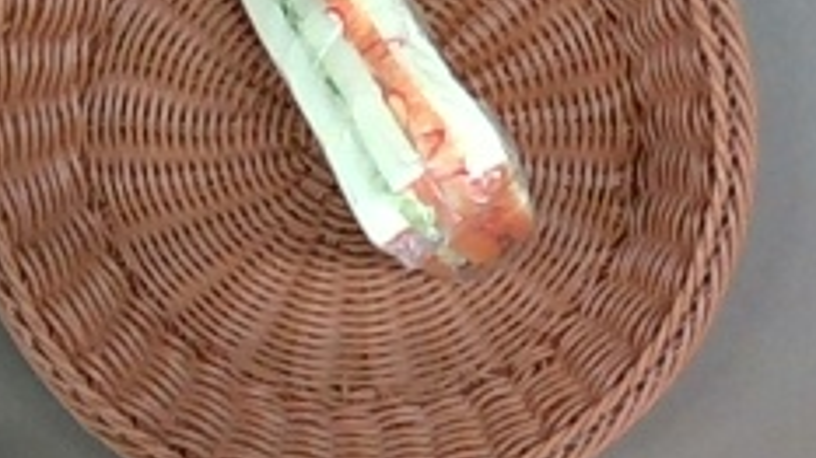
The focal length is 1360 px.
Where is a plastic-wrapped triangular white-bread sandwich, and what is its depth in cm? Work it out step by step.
Position in the image: (418, 155)
Opposite edges: (315, 133), (435, 54)
Size in pixels = √((435 − 315)² + (133 − 54)²) = 144 px
True size ≈ 4.7 cm
Distance = focal length × true size ÷ size in pixels = 1360 × 4.7 ÷ 144 = 44.4 cm
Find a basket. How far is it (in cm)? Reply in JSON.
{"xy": [180, 267], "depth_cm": 54.9}
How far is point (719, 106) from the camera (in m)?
0.483
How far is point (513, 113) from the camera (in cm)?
53.3
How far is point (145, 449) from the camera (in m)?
0.525
